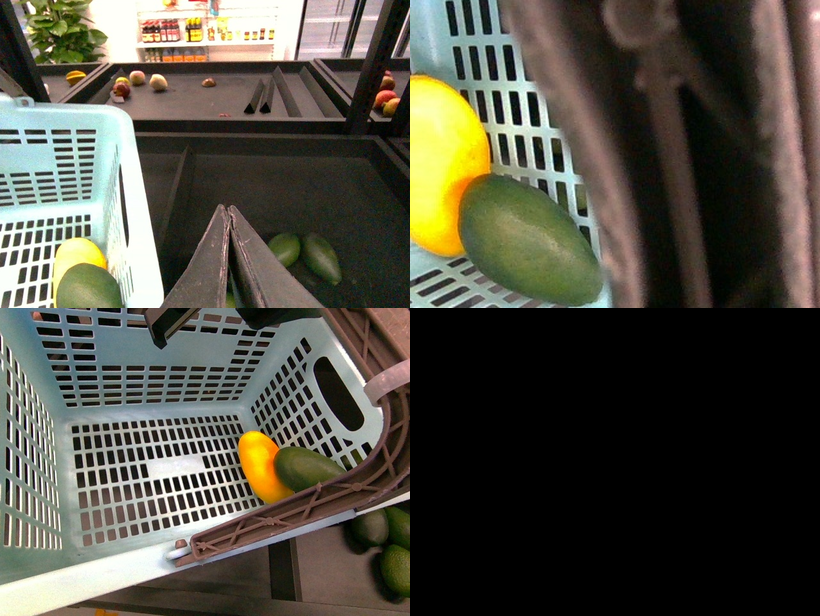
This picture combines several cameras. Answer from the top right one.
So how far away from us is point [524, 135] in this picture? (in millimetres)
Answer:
Point [524, 135] sits about 285 millimetres away.
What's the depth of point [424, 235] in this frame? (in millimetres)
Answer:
The depth is 275 millimetres.
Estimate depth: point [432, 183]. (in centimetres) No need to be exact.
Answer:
Approximately 27 centimetres.
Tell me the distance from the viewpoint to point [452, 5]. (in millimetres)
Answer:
The depth is 297 millimetres.
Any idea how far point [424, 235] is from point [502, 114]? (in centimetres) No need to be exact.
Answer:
It's about 8 centimetres.
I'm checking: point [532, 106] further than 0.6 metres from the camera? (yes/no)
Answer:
no
